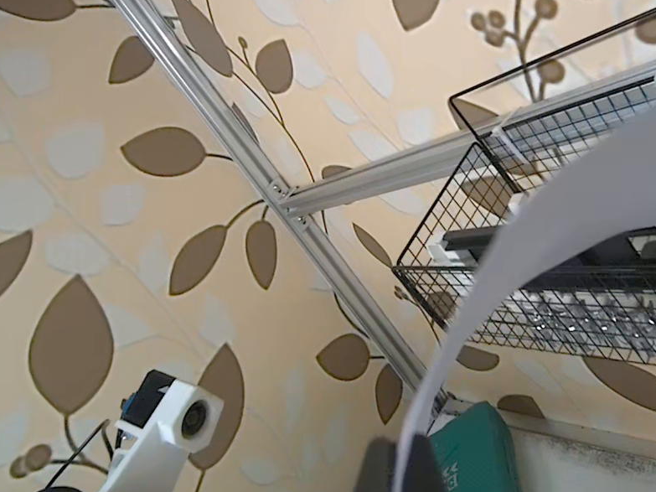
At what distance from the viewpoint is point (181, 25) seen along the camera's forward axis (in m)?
0.850

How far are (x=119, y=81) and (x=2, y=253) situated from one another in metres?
0.278

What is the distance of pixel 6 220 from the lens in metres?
0.809

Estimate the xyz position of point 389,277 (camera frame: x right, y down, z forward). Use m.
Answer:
(0.101, 0.040, 0.876)

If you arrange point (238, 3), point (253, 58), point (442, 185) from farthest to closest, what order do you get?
point (253, 58) > point (238, 3) > point (442, 185)

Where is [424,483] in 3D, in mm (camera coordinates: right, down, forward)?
(14, 31, 86)

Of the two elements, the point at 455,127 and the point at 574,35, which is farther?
the point at 455,127

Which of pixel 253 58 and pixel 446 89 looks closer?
pixel 446 89

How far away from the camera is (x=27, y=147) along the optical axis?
2.720 feet

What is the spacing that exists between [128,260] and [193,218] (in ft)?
0.347

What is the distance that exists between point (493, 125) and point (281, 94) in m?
0.347

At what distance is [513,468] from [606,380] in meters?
0.186

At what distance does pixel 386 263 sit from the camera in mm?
849

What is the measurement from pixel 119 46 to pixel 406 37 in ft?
1.837

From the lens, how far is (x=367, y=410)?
3.300ft

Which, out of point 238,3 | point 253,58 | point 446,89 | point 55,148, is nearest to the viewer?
point 446,89

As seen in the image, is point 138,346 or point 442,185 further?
point 138,346

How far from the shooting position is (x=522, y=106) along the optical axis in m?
0.477

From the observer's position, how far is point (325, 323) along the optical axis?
38.53 inches

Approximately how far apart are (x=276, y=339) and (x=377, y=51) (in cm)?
50.9

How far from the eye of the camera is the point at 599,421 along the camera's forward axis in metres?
0.712

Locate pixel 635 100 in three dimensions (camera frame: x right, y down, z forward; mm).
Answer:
(224, -98, 377)

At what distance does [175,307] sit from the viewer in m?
0.884
